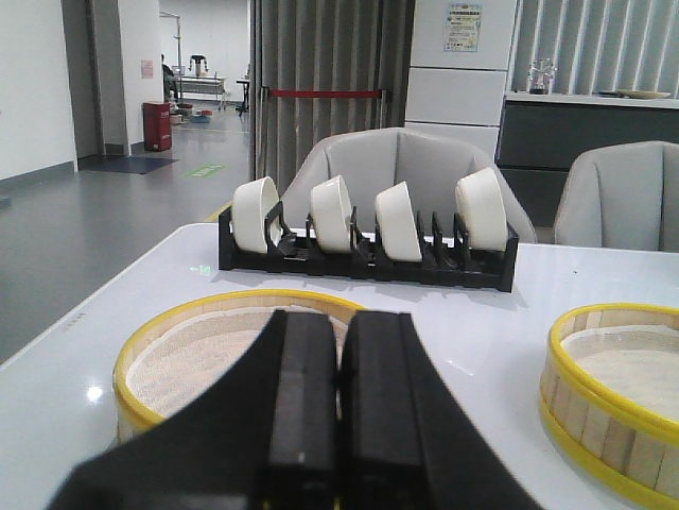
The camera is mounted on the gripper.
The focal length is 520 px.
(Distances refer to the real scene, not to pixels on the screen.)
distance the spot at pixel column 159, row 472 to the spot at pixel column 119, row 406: 0.313m.
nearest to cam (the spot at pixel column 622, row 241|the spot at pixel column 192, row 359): The spot at pixel column 192, row 359.
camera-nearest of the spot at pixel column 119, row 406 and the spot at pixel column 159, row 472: The spot at pixel column 159, row 472.
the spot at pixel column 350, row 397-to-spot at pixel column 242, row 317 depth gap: 0.410m.
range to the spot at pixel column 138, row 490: 0.061m.
